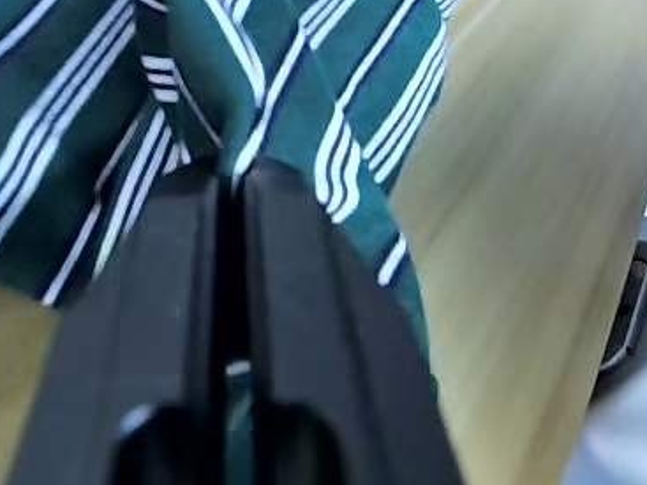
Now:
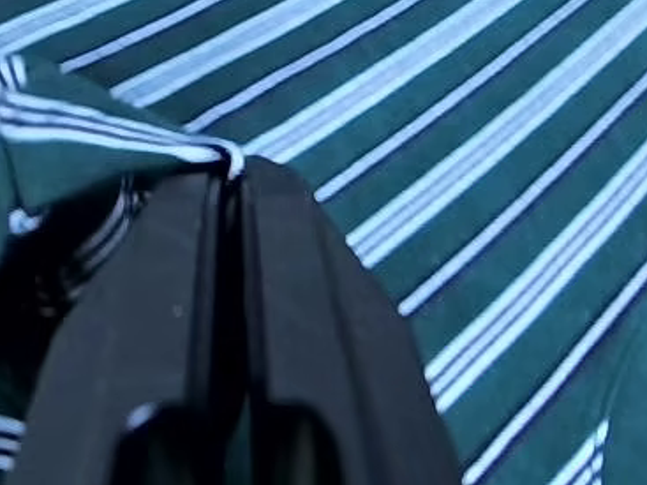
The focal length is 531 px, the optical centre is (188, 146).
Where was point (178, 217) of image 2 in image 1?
on the gripper
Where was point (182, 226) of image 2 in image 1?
on the gripper
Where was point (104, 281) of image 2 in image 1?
on the gripper
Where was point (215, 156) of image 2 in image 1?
on the gripper
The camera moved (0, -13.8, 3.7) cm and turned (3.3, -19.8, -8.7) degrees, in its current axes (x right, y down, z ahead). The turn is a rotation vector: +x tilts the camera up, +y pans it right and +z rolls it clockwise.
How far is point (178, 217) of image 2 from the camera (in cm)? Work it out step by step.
Match in image 1: it moves with the camera, so can't triangulate
Depth ≈ 7.3 cm
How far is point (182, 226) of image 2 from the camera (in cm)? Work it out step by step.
Match in image 1: it moves with the camera, so can't triangulate
Depth ≈ 7.2 cm
